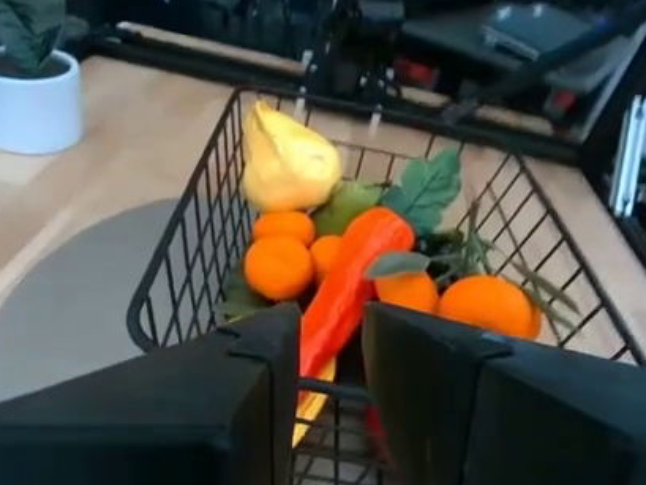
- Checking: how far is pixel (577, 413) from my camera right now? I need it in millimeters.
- 46 millimeters.
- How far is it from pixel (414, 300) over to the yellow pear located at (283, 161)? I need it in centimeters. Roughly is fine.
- 14 centimeters.
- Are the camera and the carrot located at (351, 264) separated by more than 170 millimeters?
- Yep.
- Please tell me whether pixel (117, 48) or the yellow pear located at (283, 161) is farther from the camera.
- Pixel (117, 48).
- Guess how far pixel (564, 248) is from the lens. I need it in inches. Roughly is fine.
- 22 inches.
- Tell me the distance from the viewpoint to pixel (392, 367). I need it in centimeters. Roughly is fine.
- 9 centimeters.
